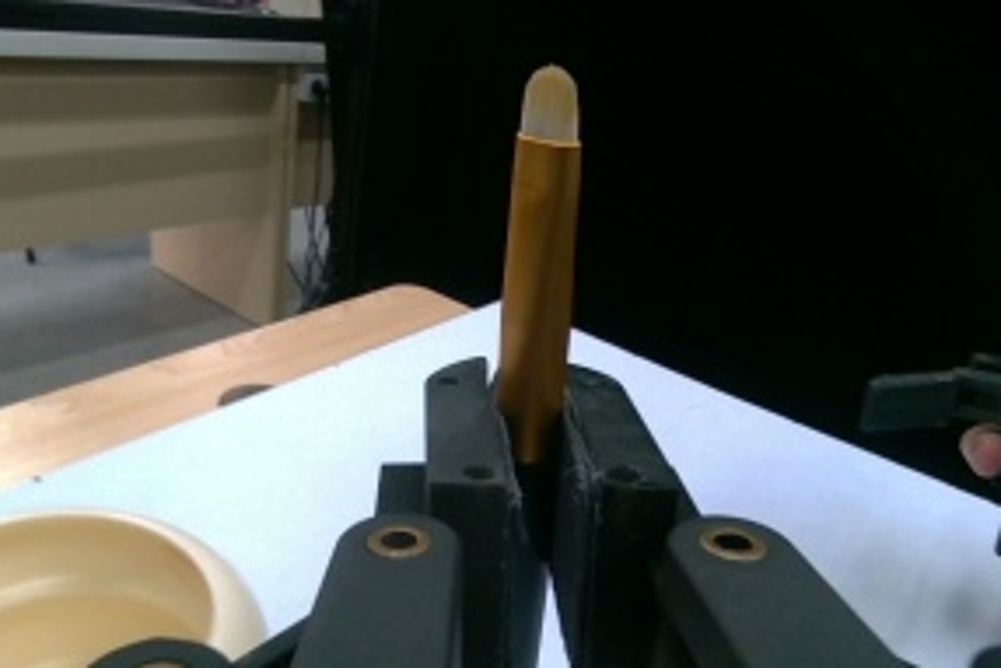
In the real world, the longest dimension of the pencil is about five centimetres.
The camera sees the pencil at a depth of nine centimetres.
